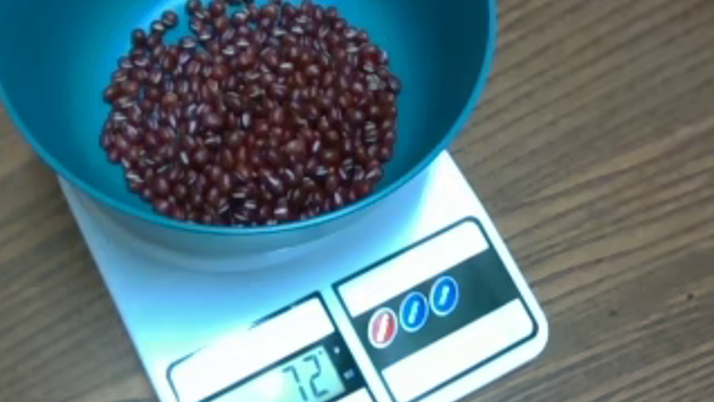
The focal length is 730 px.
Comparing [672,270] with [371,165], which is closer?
[371,165]

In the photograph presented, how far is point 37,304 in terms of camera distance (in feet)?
0.966

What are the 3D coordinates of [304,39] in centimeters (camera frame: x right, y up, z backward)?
(-2.3, 6.6, -30.7)

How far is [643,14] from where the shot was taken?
392 mm

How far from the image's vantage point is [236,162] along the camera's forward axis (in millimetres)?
278

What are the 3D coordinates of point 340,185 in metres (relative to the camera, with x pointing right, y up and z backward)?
(-0.007, 0.006, -0.286)

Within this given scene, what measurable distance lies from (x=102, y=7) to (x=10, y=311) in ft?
0.430

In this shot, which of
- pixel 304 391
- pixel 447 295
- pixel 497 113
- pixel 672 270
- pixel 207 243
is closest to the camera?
pixel 207 243

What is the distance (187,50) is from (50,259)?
0.107 m

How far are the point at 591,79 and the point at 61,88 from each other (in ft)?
0.810

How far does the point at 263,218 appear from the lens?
0.896 ft

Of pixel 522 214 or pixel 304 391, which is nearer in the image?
pixel 304 391

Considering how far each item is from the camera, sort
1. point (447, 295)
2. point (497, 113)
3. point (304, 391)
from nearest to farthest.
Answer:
point (304, 391), point (447, 295), point (497, 113)

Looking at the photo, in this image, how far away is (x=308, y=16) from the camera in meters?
0.313

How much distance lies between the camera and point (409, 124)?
0.293 meters

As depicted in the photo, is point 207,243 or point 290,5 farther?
point 290,5

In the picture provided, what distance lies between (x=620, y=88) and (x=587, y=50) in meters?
0.025

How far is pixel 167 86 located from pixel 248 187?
0.057 metres

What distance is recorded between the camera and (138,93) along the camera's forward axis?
0.953 feet

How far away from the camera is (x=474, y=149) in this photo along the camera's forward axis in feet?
1.146

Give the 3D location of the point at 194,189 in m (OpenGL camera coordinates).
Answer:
(-0.062, 0.004, -0.274)

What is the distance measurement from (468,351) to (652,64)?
18.3 cm

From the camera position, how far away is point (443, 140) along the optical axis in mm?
227
